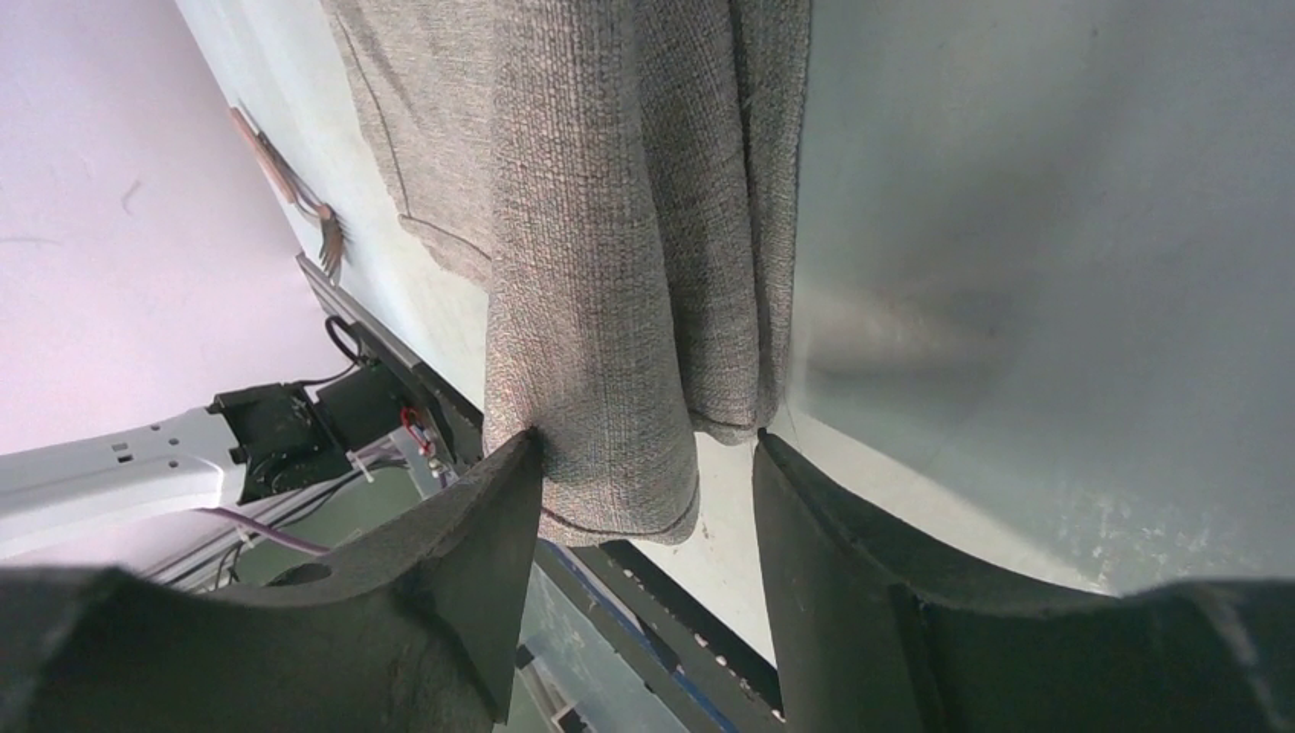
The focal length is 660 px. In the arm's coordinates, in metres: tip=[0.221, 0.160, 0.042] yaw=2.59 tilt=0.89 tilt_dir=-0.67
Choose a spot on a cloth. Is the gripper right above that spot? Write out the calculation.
Cloth: at (582, 125)
Where the gripper would land: (646, 441)
Error right in the image ~ -0.012 m
Error up in the image ~ 0.071 m
Image right, in the arm's axes = (cos(yaw), sin(yaw)) = (cos(2.59), sin(2.59)) = (-0.852, 0.524)
Image up, in the arm's axes = (-sin(yaw), cos(yaw)) = (-0.524, -0.852)
Move = error right * image right + error up * image up = -0.012 * (-0.852, 0.524) + 0.071 * (-0.524, -0.852) = (-0.027, -0.067) m
Target = tip + move = (0.221, 0.160) + (-0.027, -0.067) = (0.194, 0.093) m
Length of the move = sqrt((-0.027)**2 + (-0.067)**2) = 0.072 m
Lined up (within 0.02 m)? 0.072 >= 0.02, so no
